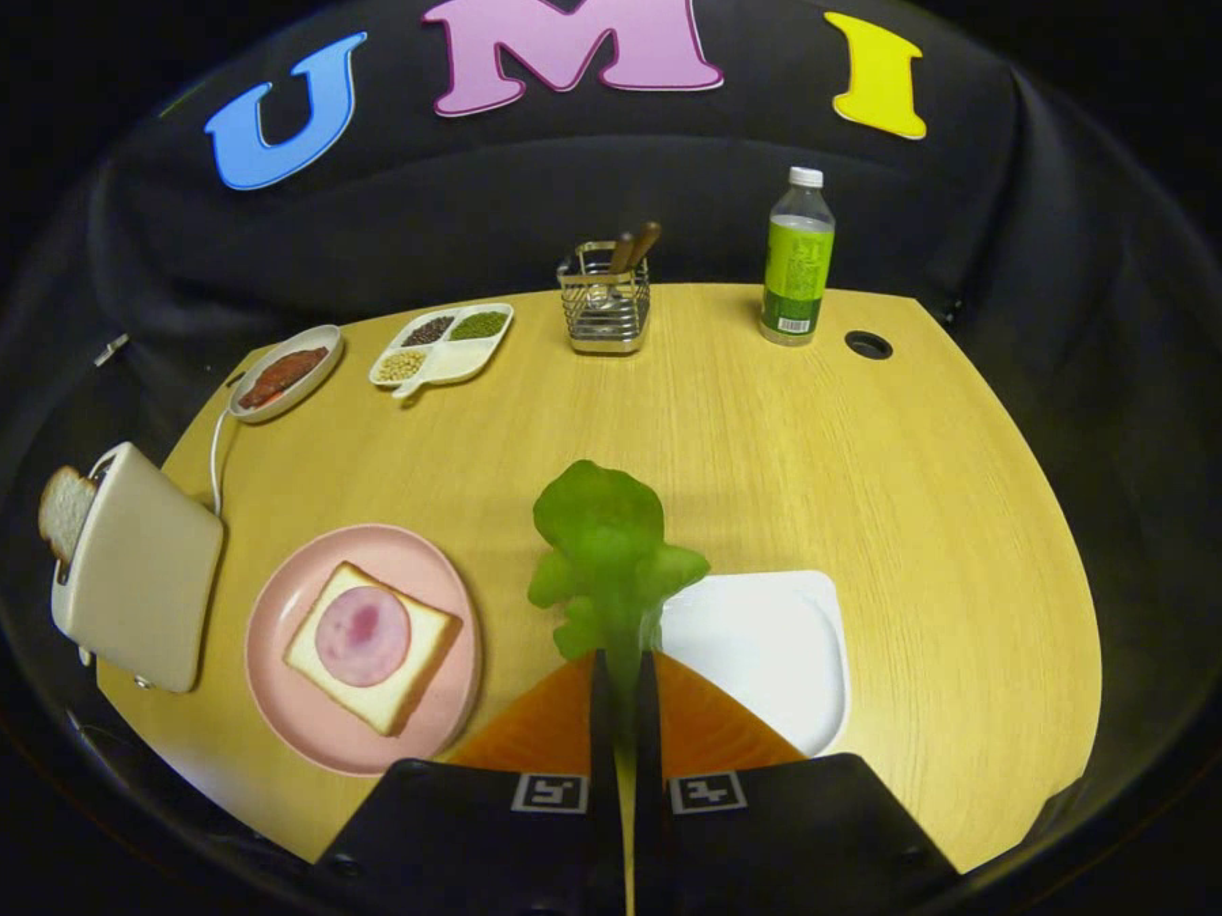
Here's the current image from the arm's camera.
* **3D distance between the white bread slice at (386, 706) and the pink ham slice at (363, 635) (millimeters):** 54
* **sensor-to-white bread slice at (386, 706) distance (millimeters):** 199
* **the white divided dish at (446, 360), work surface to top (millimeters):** 21
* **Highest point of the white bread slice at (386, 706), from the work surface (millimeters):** 30
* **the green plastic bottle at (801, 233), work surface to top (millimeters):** 206
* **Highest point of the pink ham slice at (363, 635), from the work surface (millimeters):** 33
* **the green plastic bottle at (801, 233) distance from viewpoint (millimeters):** 320
